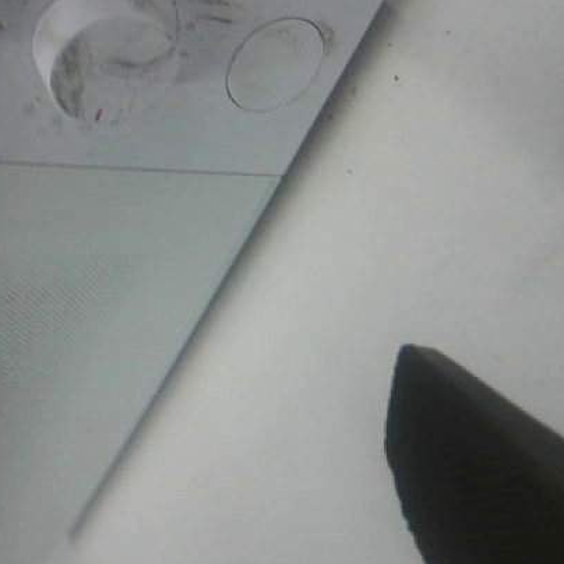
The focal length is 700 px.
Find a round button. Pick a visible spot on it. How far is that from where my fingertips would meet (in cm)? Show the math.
Where the fingertips would meet: pixel (188, 397), depth ≈ 12.0 cm
Round button: pixel (278, 60), depth ≈ 22.9 cm
Ahead = object depth − fingertip depth = 22.9 − 12.0 = 10.9 cm
Right of the fingertips ≈ 3.0 cm
Down from the fingertips ≈ -8.2 cm
Straight-line distance = √(ahead² + right² + down²) = √(10.9² + 3.0² + (-8.2)²) = 14.0 cm
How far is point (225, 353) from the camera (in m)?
0.334
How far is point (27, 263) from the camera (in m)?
0.254
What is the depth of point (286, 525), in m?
0.292
